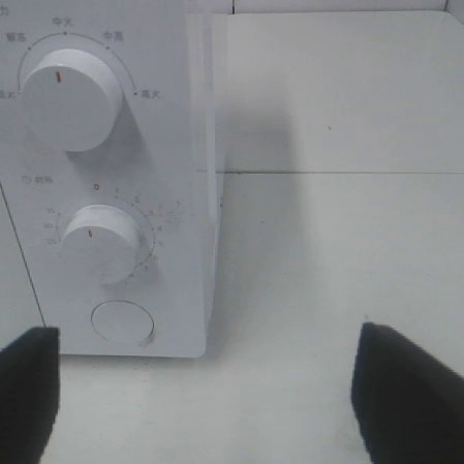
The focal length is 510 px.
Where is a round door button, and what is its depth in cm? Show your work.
Pixel: (121, 322)
Endpoints: (90, 318), (153, 324)
Span in pixels = sqrt((153 - 90)^2 + (324 - 318)^2) = 63 px
Physical span: about 3.6 cm
Distance = focal length * physical span / span in pixels = 510 * 3.6 / 63 = 29.1 cm
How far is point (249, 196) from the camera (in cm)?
47.8
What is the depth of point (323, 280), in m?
0.38
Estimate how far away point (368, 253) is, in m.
0.41
